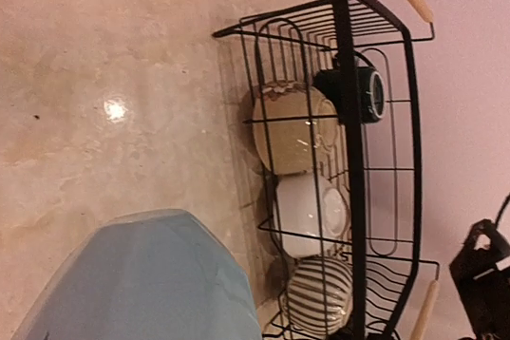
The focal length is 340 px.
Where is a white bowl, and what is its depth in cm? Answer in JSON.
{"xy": [295, 192], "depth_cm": 37.7}
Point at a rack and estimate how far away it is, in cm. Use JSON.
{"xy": [340, 30], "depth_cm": 23.1}
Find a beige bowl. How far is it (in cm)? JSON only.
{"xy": [292, 142], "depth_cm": 34.8}
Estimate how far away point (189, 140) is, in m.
0.311
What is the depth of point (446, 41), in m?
0.539
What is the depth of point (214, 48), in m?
0.323
